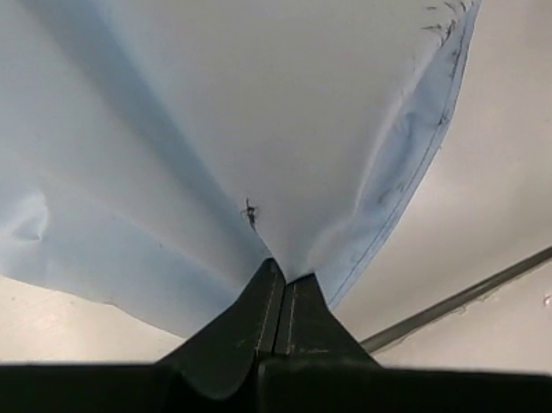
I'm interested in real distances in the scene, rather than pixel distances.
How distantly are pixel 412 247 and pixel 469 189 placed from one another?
0.07m

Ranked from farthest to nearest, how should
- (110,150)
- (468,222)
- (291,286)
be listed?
(468,222) → (110,150) → (291,286)

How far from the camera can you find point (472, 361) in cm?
49.4

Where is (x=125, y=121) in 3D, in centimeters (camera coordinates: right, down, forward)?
(-8.8, -5.0, 32.4)

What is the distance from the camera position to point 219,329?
9.5 centimetres

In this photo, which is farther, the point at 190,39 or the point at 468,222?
the point at 468,222

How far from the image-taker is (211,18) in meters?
0.33

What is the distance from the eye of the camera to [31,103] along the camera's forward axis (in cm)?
31.0

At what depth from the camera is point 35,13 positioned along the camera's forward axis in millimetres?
307

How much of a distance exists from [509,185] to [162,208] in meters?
0.29

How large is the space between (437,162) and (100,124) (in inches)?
9.88

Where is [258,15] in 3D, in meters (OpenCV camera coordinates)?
(-0.010, -0.117, 0.336)

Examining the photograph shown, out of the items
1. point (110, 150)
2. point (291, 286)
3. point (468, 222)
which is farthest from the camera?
point (468, 222)

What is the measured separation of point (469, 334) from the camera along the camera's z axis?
0.48 metres

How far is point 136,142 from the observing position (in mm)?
326

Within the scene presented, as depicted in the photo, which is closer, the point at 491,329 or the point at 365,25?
the point at 365,25

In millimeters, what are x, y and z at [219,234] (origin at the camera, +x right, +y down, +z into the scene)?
(-35, 18, 343)

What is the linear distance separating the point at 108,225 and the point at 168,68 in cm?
10.0

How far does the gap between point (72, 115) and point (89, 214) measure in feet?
0.19

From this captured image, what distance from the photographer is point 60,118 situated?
313 mm

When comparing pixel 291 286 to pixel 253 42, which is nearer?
pixel 291 286

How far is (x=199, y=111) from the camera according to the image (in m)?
0.34

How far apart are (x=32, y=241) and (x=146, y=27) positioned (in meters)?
0.14
